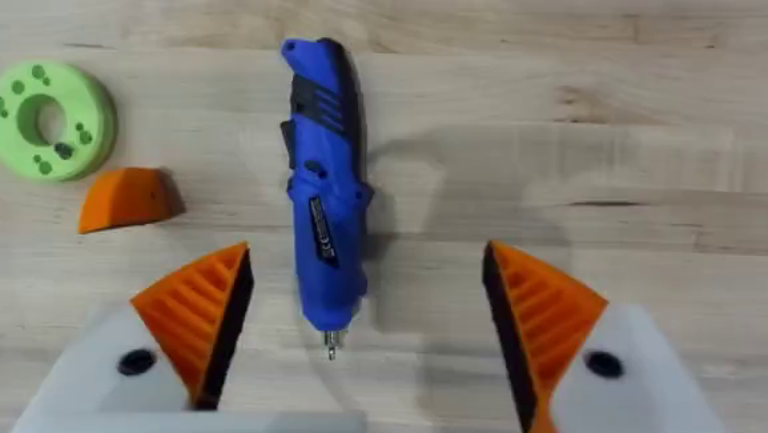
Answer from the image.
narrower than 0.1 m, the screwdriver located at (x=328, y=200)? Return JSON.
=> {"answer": true}
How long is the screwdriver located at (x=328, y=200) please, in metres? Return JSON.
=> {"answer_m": 0.202}
